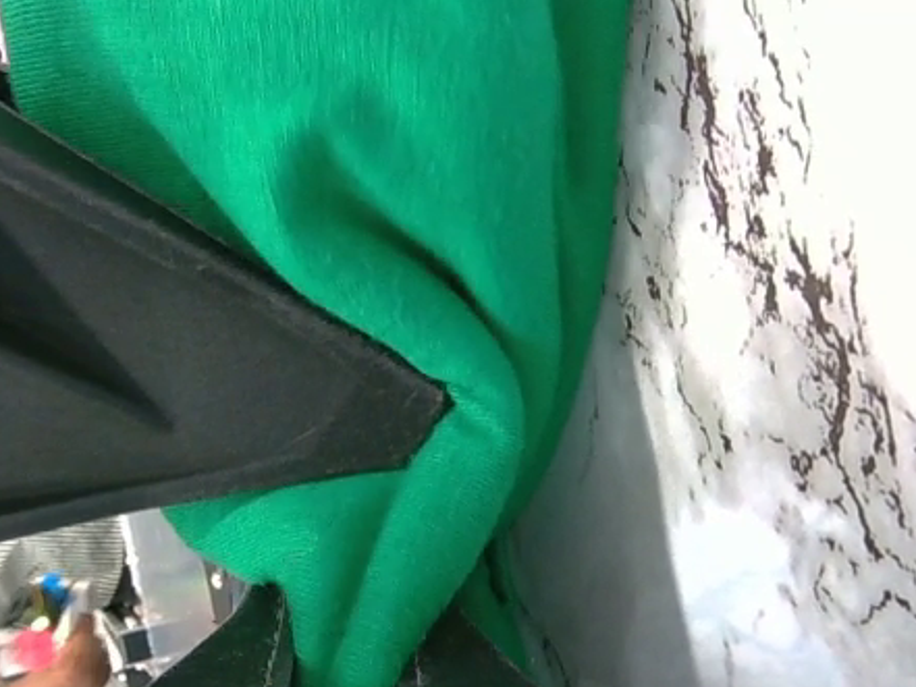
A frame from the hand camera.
TCP approach offset of the cloth at (389, 125) ... 0.8 cm.
TCP lateral offset to the cloth at (389, 125) ... Right 0.5 cm.
